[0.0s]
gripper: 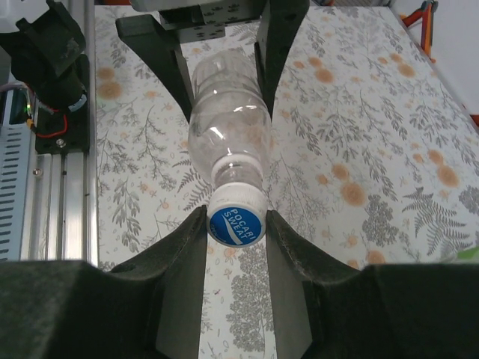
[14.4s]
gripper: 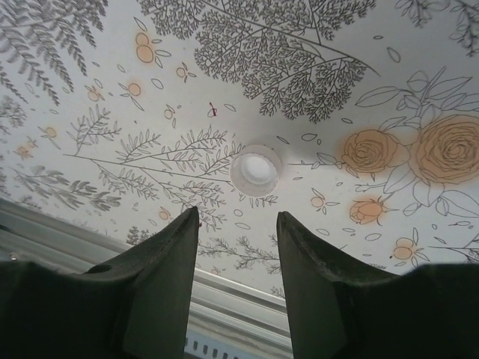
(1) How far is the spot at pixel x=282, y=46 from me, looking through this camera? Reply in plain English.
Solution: The spot at pixel x=282, y=46 appears at a camera distance of 151 mm.
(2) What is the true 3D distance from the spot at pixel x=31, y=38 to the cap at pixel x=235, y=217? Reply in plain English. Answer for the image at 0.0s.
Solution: The distance of the spot at pixel x=31, y=38 from the cap at pixel x=235, y=217 is about 349 mm.
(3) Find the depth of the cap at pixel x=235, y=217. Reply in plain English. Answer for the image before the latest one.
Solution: The cap at pixel x=235, y=217 appears at a camera distance of 136 mm.
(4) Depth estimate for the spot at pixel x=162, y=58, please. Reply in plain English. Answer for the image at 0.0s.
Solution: The z-distance from the camera to the spot at pixel x=162, y=58 is 189 mm.
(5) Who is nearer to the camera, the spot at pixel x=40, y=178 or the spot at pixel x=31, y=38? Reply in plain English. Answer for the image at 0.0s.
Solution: Of the spot at pixel x=40, y=178 and the spot at pixel x=31, y=38, the shallower in depth is the spot at pixel x=31, y=38.
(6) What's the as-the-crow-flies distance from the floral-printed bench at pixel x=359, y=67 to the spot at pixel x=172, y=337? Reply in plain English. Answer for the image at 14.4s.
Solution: Between the floral-printed bench at pixel x=359, y=67 and the spot at pixel x=172, y=337, the distance is 143 mm.
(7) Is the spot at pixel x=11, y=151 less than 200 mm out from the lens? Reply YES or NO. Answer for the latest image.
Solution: NO
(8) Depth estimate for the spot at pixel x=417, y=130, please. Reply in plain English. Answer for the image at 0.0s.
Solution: The range from the camera to the spot at pixel x=417, y=130 is 559 mm.
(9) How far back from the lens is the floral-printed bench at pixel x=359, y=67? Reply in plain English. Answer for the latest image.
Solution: In camera coordinates, the floral-printed bench at pixel x=359, y=67 has a depth of 146 mm.
